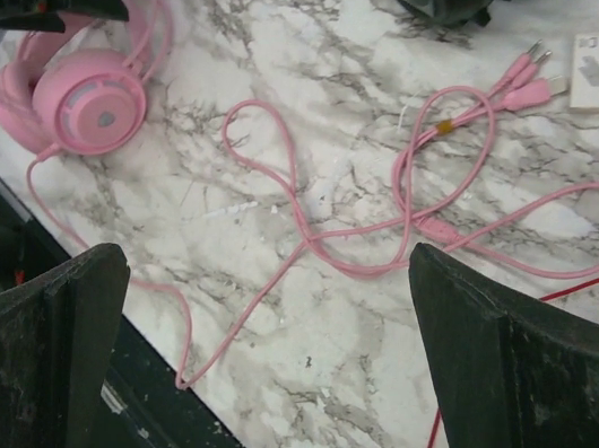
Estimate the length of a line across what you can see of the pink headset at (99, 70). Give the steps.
Real size ≈ 20.1 cm
Edge pixels: (8, 131), (172, 23)
Size in pixels = √((172 - 8)² + (131 - 23)²) = 196 px
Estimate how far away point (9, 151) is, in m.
0.610
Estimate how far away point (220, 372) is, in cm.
43.3
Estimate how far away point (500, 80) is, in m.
0.373
